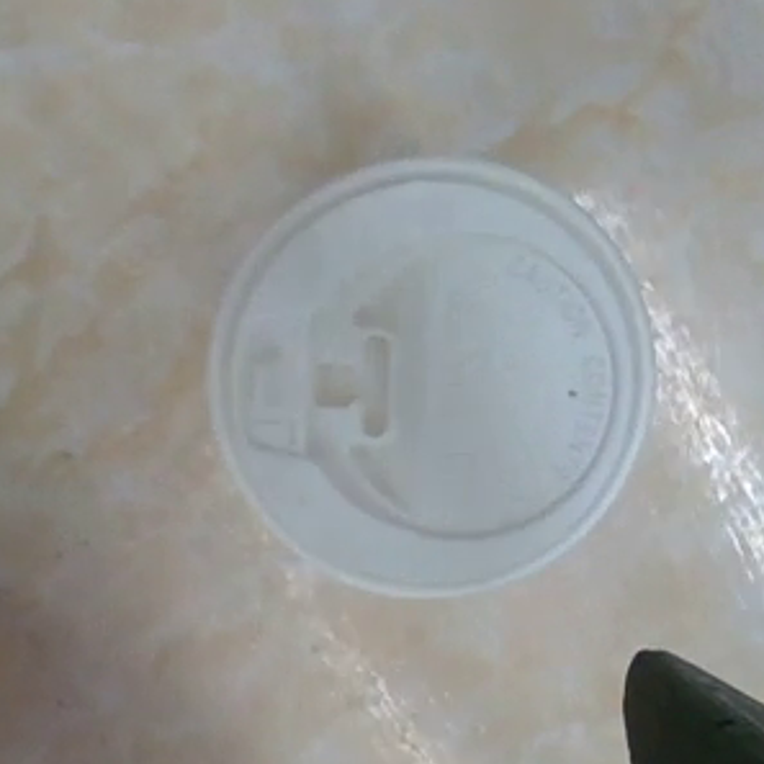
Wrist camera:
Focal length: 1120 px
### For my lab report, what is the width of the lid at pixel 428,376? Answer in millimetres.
Approximately 86 millimetres

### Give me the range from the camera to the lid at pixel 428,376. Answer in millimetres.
Approximately 215 millimetres

